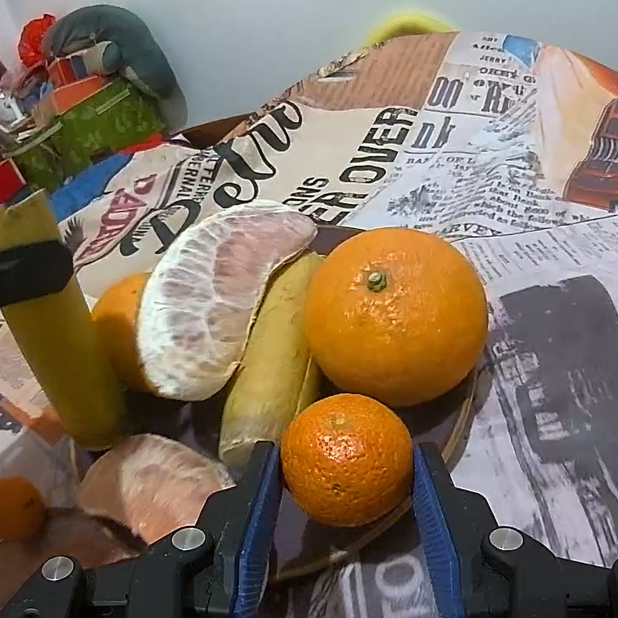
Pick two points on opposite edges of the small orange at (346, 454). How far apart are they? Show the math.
Physical size ≈ 3.6 cm
Edges: (344, 393), (350, 527)
Size in pixels = √((350 − 344)² + (527 − 393)²) = 134 px
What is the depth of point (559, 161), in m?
0.297
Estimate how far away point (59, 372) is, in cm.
14.9
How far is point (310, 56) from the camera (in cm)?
124.0
